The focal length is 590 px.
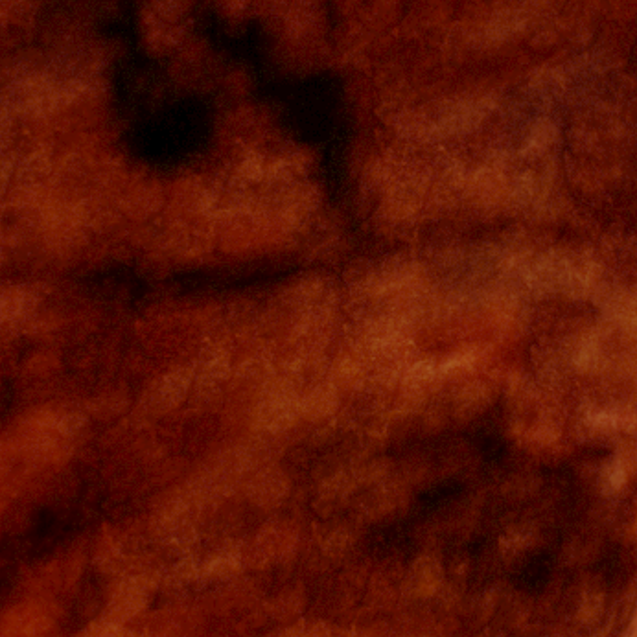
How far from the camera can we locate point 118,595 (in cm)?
142

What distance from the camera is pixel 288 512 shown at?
1416 millimetres

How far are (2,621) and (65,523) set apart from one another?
26 cm

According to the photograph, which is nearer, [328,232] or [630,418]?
[328,232]

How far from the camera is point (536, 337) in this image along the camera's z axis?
1471mm

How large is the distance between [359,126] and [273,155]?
0.72 ft

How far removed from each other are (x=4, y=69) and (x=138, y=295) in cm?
60

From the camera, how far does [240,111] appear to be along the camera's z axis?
55.1 inches

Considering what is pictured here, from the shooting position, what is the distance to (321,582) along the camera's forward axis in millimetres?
1420

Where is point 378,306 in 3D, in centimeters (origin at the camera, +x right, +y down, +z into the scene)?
(15, -3, 141)

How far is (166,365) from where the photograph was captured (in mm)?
1409

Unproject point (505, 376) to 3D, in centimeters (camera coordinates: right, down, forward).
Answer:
(47, 14, 145)

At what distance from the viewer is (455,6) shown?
139cm

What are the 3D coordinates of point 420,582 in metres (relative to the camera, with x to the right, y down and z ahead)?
(0.25, 0.64, 1.42)

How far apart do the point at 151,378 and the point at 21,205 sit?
19.6 inches

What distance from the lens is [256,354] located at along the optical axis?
141 cm

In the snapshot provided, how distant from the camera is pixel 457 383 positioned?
1.41 m

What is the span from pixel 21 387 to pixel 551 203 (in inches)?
52.9

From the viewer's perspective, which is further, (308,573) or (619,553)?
(619,553)

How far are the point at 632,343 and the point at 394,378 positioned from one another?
0.73 m

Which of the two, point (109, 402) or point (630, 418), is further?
point (630, 418)
